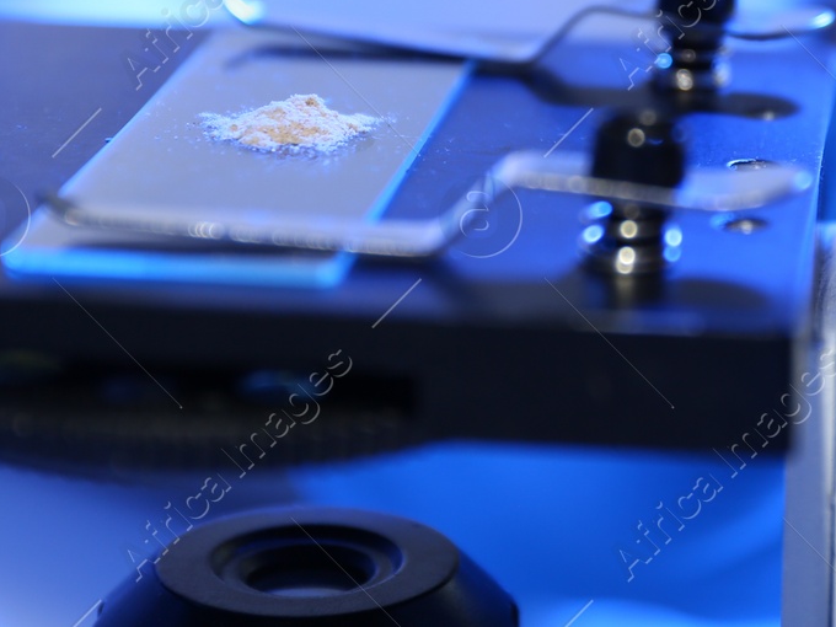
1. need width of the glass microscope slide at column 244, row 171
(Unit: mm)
22 mm
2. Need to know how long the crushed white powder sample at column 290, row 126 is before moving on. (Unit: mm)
16 mm
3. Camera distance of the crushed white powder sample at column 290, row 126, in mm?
246 mm
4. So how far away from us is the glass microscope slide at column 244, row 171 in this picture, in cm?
23 cm
